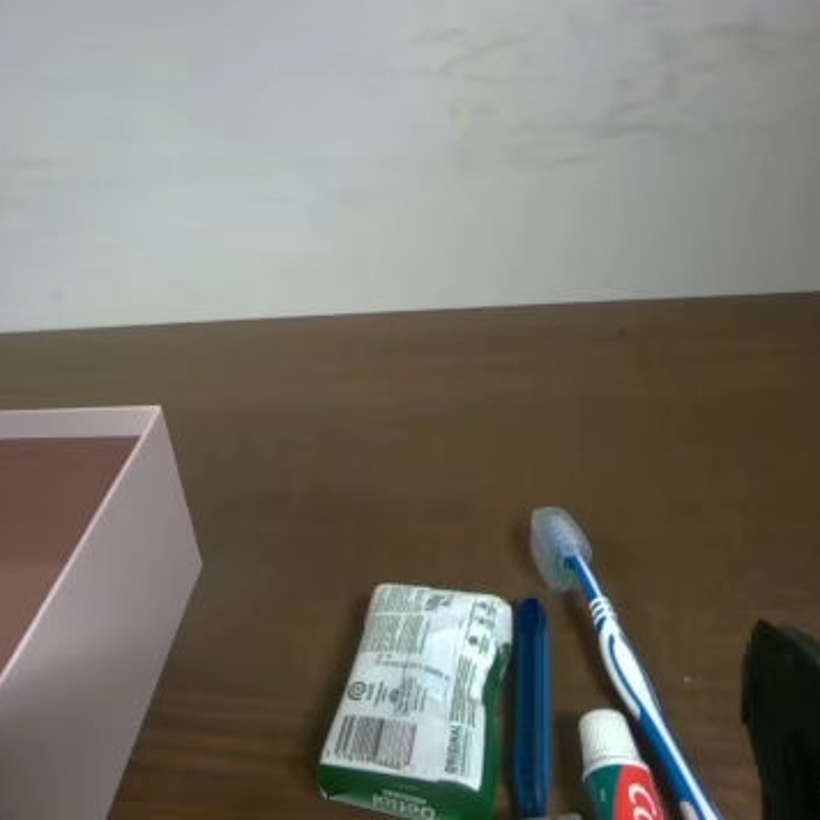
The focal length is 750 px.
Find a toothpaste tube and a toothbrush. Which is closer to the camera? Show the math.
Toothpaste tube: at (618, 775), depth ~ 22.9 cm
Toothbrush: at (560, 547), depth ~ 32.5 cm
Depths: 22.9 < 32.5
Closer: toothpaste tube
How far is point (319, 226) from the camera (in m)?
0.598
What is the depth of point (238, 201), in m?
0.595
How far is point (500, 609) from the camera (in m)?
0.290
